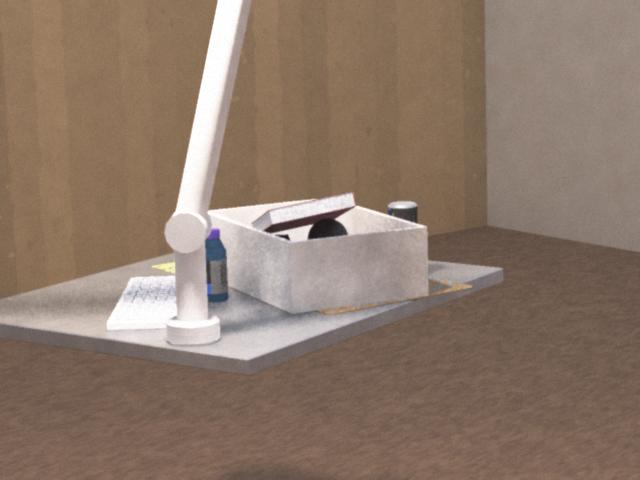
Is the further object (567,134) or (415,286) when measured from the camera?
(567,134)

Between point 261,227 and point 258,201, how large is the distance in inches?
148.07

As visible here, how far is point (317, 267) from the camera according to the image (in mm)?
3160

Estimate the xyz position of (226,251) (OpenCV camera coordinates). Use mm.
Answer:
(-162, 20, 3278)

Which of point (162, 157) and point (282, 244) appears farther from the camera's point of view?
point (162, 157)

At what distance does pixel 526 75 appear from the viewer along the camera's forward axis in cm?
756.8

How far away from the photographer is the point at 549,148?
7521 millimetres

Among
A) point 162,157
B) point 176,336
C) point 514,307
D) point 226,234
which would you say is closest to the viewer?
point 176,336

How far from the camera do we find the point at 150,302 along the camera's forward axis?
320.6 centimetres

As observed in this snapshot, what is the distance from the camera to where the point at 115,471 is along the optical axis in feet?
15.311

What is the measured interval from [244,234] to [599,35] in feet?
13.694

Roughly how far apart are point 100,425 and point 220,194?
206.4 cm

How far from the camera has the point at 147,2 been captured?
6716mm

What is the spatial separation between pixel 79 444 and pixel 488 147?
10.868 ft

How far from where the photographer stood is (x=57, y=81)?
653.3cm

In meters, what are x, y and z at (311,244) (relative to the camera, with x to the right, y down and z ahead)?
(-0.014, 0.007, 3.148)

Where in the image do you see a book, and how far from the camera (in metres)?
(304, 213), 3.262 metres

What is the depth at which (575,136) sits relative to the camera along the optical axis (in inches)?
291.22
